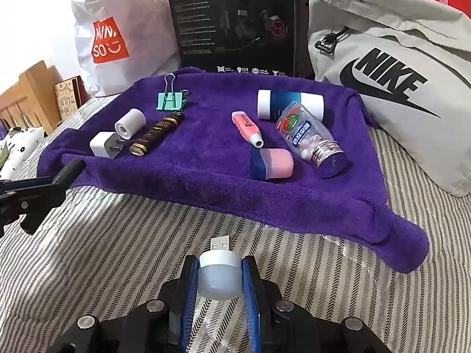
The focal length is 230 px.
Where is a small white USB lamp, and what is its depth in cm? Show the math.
Location: (218, 273)
Opposite edges: (199, 267), (241, 267)
Apparent span = 241 - 199 = 42 px
Physical span ≈ 2.1 cm
Depth = focal length × physical span / apparent span = 230 × 2.1 / 42 = 11.5 cm
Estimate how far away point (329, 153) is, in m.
0.166
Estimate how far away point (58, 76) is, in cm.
61.9
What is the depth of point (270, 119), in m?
0.243
